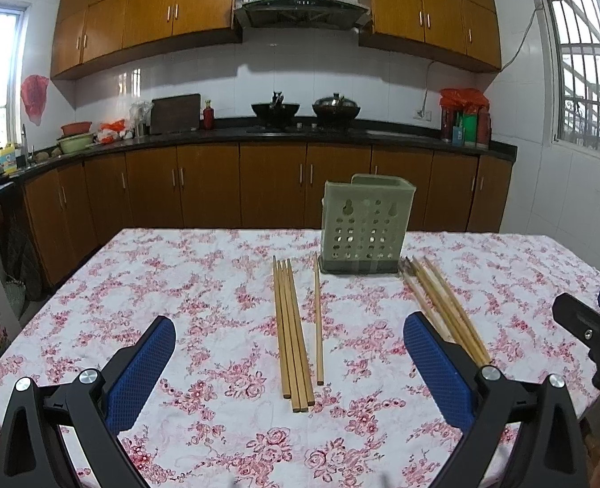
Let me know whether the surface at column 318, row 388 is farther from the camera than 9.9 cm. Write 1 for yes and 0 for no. 1
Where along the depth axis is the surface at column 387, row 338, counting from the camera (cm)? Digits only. 29.9
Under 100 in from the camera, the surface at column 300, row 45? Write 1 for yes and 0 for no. 1
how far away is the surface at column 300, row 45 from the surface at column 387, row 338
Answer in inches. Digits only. 82.1
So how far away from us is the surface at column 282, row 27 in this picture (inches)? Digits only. 61.8
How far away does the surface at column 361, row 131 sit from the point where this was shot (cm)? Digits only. 185.1
